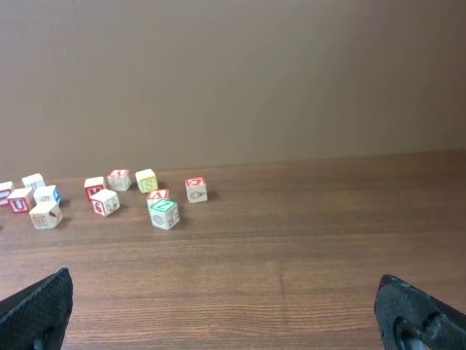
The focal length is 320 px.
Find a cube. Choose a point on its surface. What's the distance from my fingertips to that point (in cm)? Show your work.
Where the fingertips would meet: at (223, 289), depth ≈ 9.5 cm
Cube: at (45, 214), depth ≈ 46.5 cm
Forward = object depth − fingertip depth = 46.5 − 9.5 = 37.0 cm
Right of the fingertips ≈ -26.6 cm
Down from the fingertips ≈ 2.5 cm
Total distance = √(forward² + right² + down²) = √(37.0² + (-26.6)² + 2.5²) = 45.6 cm
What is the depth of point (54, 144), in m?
0.620
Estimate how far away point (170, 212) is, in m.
0.444
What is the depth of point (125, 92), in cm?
57.5
